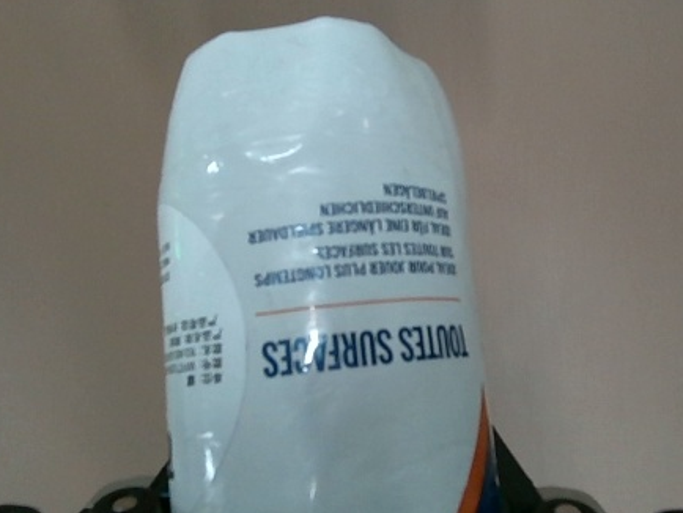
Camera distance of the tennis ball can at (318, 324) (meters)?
0.12 m
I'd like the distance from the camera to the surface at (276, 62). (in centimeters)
13 cm
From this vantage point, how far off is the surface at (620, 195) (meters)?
0.25 m
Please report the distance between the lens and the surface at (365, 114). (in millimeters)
127 mm
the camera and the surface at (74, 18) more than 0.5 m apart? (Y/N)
N
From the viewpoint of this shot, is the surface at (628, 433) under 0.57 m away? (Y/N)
Y
